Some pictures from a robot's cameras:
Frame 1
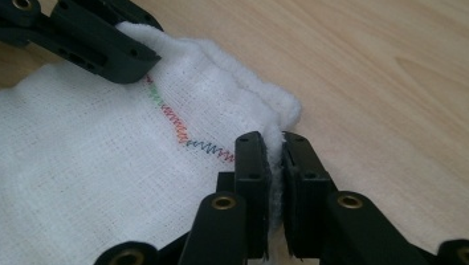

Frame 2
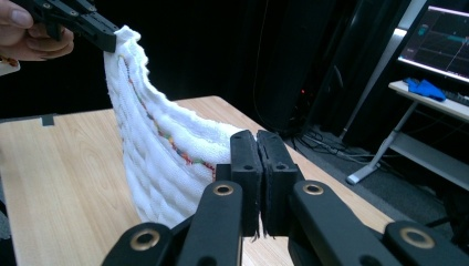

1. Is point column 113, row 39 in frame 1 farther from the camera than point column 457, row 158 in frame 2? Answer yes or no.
no
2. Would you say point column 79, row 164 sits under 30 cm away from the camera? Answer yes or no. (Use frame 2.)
no
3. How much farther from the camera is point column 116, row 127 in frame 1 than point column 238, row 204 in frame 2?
3.9 cm
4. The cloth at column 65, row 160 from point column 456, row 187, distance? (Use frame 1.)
14.8 cm
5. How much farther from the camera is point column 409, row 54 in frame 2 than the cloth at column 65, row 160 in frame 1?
147.2 cm
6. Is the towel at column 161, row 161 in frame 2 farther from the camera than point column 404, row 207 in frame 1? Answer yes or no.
yes
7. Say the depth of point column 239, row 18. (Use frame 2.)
143.9 cm
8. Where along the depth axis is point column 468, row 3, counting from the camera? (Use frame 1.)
15.2 cm
